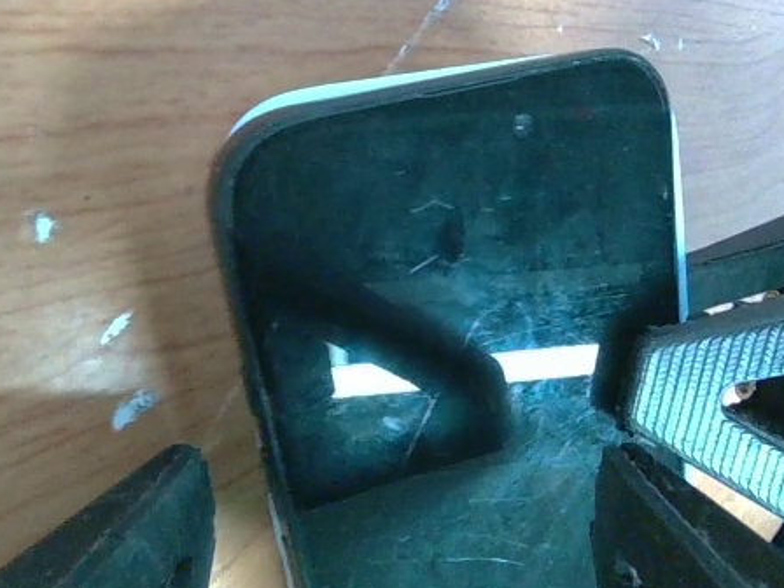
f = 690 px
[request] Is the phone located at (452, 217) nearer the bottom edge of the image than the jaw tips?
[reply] No
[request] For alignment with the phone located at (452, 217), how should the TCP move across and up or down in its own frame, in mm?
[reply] Right: 6 millimetres / up: 36 millimetres
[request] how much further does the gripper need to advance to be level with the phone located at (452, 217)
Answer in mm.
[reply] About 11 millimetres
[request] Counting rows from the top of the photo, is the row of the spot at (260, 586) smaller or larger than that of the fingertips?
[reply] Larger
